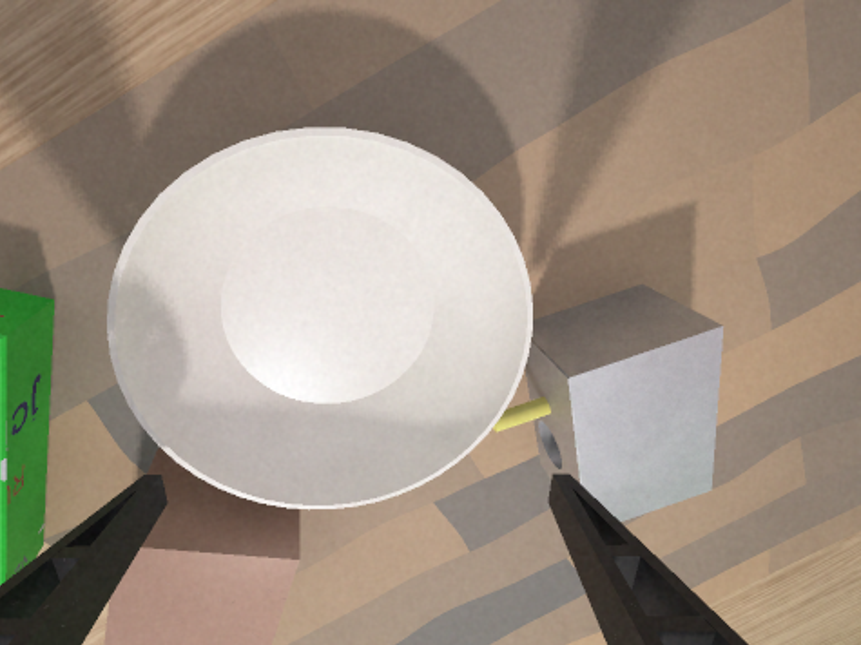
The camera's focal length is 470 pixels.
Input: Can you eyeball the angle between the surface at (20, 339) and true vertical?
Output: 0 deg
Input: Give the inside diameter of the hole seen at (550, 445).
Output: 2.0 cm
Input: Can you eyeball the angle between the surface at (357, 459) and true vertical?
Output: 35 deg
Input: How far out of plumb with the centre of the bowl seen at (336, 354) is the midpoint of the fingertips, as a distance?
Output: 3.0 cm
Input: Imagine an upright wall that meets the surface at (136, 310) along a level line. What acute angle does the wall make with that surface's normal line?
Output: 64 deg
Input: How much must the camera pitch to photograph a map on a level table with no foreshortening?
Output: 27 deg
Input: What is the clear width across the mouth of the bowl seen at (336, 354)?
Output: 11.4 cm
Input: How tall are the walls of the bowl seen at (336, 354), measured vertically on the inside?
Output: 3.0 cm
